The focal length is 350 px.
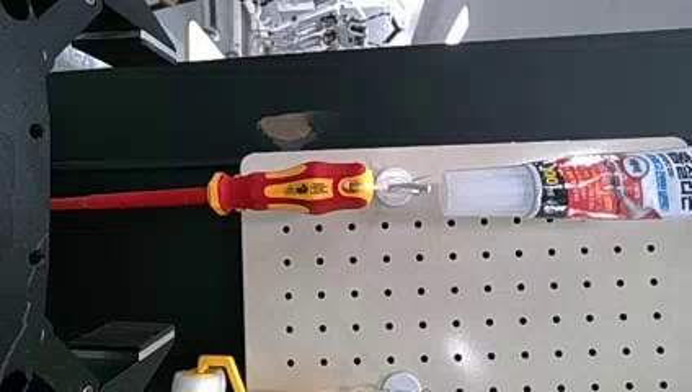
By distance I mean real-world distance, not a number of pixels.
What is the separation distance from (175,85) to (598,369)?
1.451 feet

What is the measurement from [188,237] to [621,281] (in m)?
0.37

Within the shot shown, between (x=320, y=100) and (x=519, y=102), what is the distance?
18.3 cm

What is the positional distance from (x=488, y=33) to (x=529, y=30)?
1.120 ft

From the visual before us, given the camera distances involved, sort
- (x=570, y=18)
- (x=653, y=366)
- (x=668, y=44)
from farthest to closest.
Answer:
1. (x=570, y=18)
2. (x=668, y=44)
3. (x=653, y=366)

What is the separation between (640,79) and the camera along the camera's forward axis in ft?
1.05

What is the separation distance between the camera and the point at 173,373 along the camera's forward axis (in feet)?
0.98

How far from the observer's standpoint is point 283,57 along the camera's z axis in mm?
336

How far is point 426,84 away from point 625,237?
212mm

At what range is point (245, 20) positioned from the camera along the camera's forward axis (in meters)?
3.37

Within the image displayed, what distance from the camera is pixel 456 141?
12.66 inches

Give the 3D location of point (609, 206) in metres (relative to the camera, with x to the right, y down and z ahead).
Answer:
(0.150, 0.007, 0.199)

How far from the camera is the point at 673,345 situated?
0.928ft

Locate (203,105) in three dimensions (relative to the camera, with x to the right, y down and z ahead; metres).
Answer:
(-0.134, -0.084, 0.330)

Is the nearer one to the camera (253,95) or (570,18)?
(253,95)

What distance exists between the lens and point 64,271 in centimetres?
30.9

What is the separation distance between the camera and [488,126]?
0.32m

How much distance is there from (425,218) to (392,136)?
0.271 feet

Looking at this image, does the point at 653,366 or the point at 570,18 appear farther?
the point at 570,18

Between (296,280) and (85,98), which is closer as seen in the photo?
(296,280)

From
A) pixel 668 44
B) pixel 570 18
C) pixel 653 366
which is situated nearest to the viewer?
pixel 653 366

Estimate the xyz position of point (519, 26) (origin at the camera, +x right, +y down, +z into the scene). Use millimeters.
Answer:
(1517, -1470, 3065)

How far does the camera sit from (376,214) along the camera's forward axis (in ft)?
0.96
